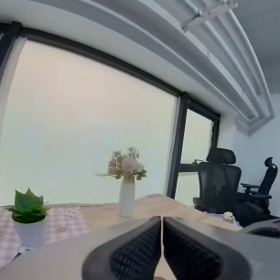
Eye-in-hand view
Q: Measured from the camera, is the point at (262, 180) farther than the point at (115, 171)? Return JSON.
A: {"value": true}
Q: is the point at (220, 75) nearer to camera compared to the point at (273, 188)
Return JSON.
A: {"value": true}
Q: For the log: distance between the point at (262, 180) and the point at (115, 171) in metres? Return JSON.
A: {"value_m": 2.86}
